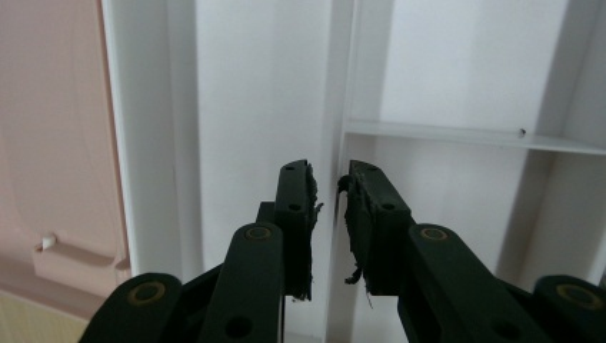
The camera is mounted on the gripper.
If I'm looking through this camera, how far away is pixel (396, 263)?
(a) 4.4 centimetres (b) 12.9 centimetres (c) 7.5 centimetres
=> (c) 7.5 centimetres
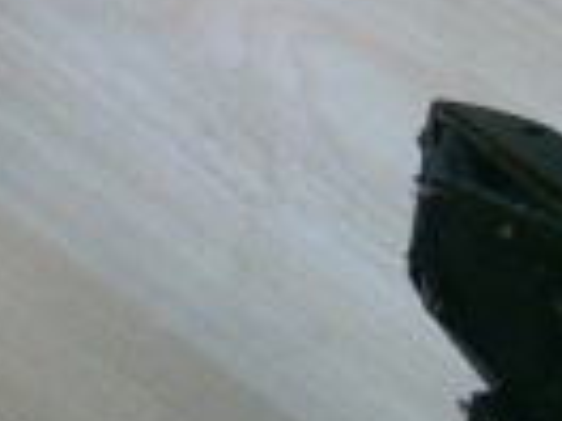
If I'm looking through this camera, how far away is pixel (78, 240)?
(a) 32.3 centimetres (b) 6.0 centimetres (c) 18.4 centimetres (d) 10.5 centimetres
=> (c) 18.4 centimetres
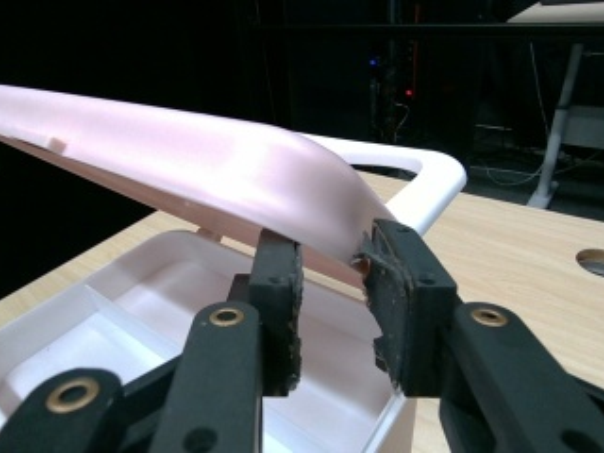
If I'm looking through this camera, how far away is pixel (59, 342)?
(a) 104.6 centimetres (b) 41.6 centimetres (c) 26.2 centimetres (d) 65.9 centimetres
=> (c) 26.2 centimetres
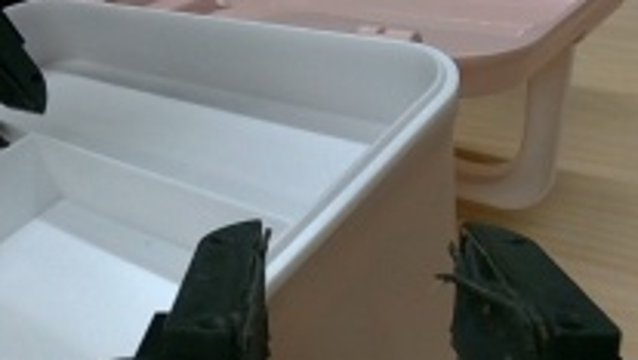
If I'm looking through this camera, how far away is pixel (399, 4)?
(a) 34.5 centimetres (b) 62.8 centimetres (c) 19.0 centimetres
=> (a) 34.5 centimetres
